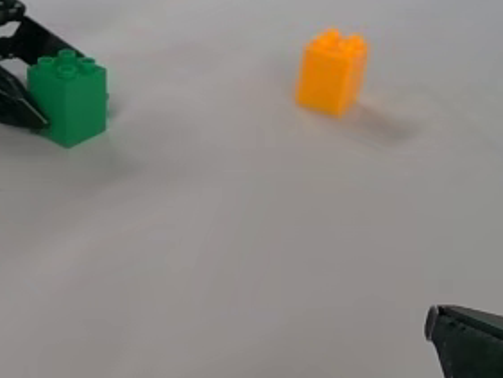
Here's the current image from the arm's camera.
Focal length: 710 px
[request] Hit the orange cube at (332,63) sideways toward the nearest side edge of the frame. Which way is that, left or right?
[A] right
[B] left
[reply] A
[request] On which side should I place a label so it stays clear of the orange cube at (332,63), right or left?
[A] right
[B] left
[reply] B
